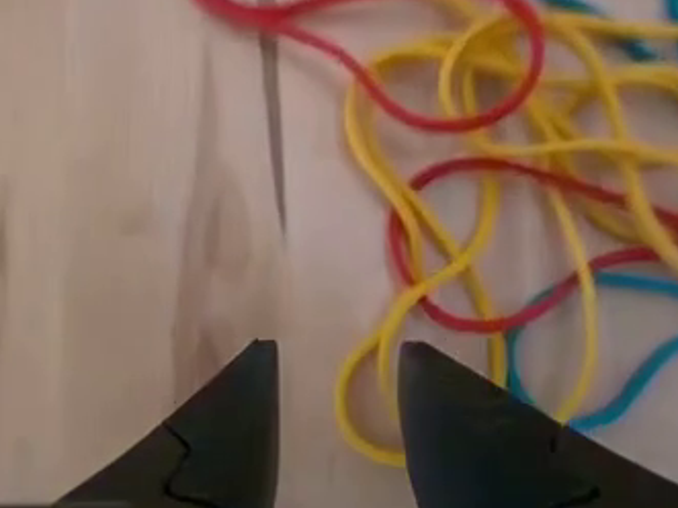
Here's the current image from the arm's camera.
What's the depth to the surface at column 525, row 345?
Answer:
Approximately 5.0 in
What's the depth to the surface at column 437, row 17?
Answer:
Approximately 5.2 in
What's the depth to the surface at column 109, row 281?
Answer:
Approximately 4.8 in
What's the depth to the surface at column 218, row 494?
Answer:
Approximately 2.3 in
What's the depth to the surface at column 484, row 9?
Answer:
Approximately 5.2 in
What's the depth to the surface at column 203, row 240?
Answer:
Approximately 4.9 in
